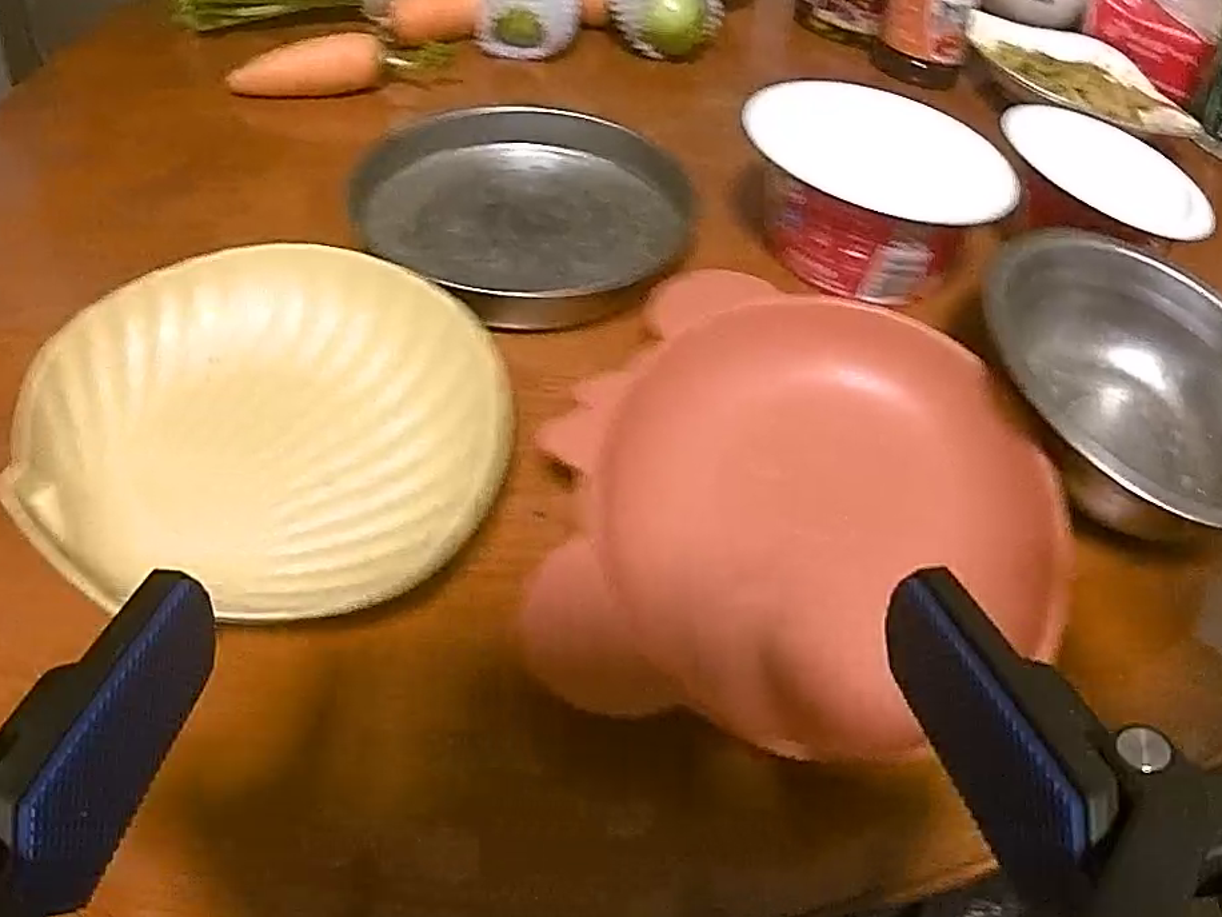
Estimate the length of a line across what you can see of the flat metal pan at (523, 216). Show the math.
True span ≈ 14.0 cm
Edge pixels: (348, 218), (695, 218)
Span in the image = 695 - 348 = 347 px
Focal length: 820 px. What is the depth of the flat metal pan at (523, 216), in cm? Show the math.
Distance from the camera = focal length · true span / span in the image = 820 · 14.0 / 347 = 33.1 cm
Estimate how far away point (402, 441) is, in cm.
23.6
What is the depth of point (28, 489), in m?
0.195
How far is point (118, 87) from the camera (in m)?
0.447
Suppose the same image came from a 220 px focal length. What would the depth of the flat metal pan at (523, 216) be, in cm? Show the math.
Distance from the camera = focal length · true span / span in the image = 220 · 14.0 / 347 = 8.9 cm
